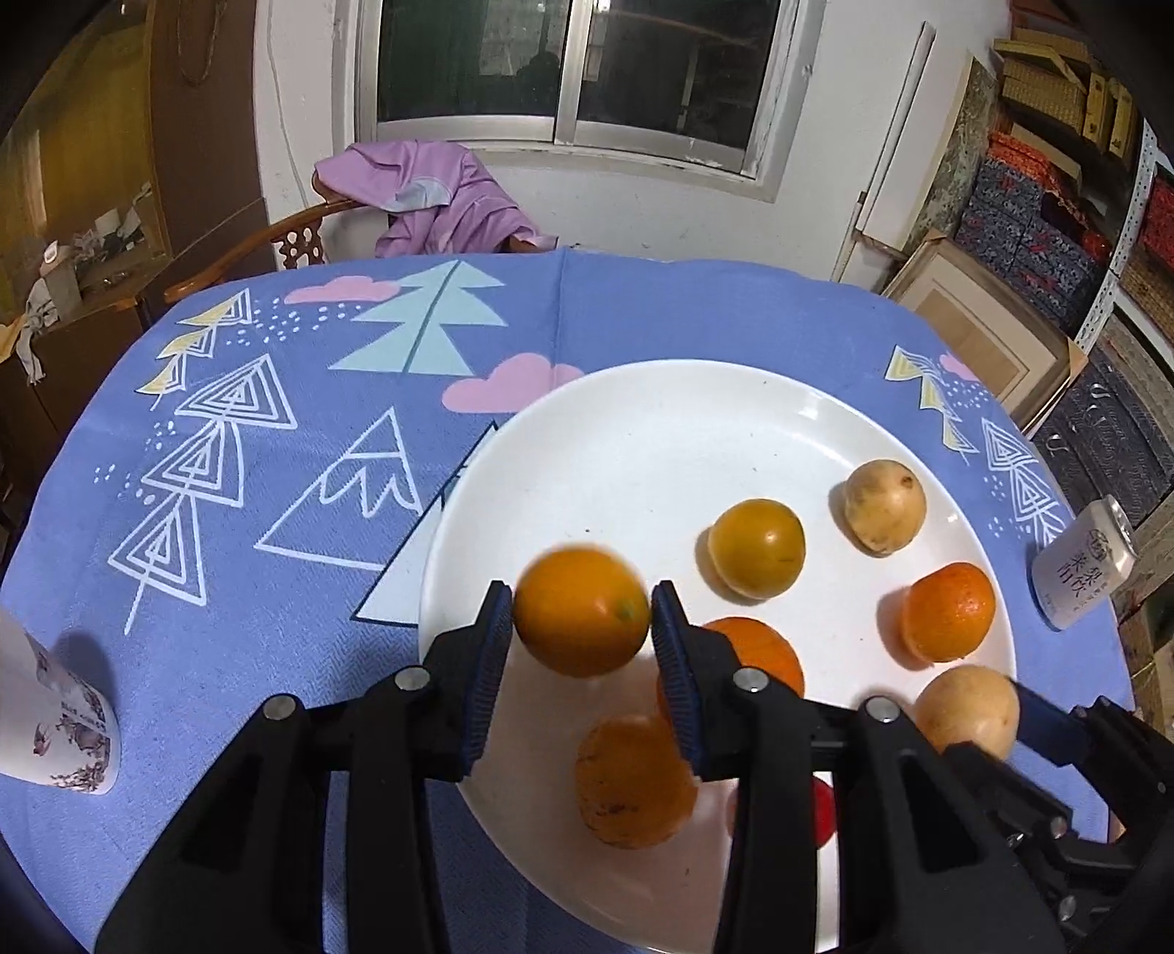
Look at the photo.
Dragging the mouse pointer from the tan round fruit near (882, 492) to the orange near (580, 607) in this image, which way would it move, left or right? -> Left
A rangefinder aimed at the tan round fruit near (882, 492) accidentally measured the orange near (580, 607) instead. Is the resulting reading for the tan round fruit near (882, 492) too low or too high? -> Too low
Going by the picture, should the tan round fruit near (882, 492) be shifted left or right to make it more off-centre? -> Right
